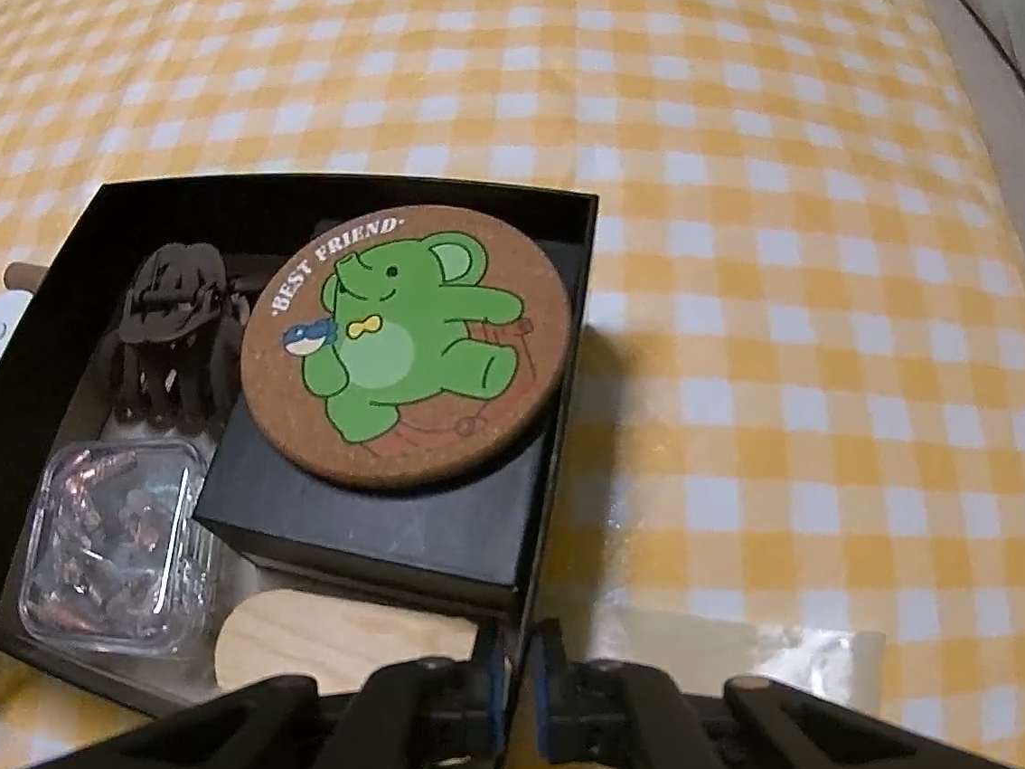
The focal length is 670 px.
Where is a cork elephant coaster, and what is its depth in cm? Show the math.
Position in the image: (411, 338)
Edges: (247, 400), (566, 293)
Size in pixels = √((566 - 247)² + (400 - 293)²) = 336 px
Physical size ≈ 9.8 cm
Distance = focal length × physical size / size in pixels = 670 × 9.8 / 336 = 19.5 cm
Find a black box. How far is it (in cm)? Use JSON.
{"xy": [35, 408], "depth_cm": 20.4}
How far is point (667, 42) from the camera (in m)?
0.313
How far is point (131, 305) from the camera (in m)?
0.213
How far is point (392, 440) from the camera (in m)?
0.175
